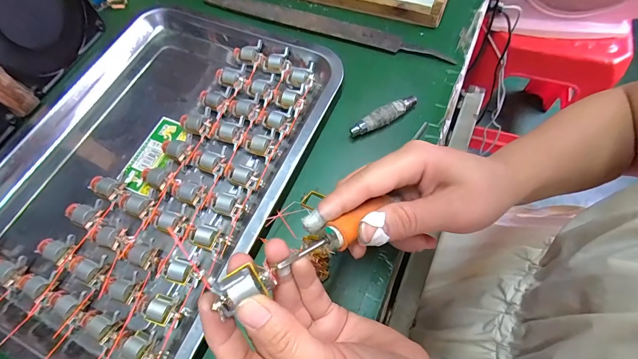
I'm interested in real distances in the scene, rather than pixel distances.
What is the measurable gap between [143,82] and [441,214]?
33.2 centimetres

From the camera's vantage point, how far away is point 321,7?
39.3 cm

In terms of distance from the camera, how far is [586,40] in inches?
29.42

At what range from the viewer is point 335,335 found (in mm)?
186

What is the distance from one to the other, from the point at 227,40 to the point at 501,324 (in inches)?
16.33

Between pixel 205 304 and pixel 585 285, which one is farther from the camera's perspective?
pixel 585 285

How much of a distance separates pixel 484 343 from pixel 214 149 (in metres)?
0.34

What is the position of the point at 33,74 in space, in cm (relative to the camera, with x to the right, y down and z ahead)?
(-30.1, -11.1, 34.6)

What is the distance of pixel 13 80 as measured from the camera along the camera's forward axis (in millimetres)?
325

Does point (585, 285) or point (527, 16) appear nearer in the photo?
point (585, 285)

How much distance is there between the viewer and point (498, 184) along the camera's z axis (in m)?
0.19

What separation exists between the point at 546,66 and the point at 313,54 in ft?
2.35

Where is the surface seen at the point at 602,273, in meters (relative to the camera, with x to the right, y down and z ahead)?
(0.171, 0.057, 0.198)

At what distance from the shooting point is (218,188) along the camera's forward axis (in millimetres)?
297

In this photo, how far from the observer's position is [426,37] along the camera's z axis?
0.36 metres

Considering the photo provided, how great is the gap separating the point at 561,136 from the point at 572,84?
721 mm

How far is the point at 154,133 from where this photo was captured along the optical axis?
32.6cm

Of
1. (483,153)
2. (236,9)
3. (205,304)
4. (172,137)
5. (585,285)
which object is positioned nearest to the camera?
(205,304)

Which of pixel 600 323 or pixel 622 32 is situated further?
pixel 622 32

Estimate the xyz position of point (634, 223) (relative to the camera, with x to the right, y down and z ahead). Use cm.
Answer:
(18.5, 2.6, 19.2)

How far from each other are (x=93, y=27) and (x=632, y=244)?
0.54 m

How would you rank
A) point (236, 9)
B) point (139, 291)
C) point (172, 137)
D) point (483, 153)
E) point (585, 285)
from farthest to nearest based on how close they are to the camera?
point (483, 153)
point (236, 9)
point (172, 137)
point (139, 291)
point (585, 285)

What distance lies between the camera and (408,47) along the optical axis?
13.76 inches
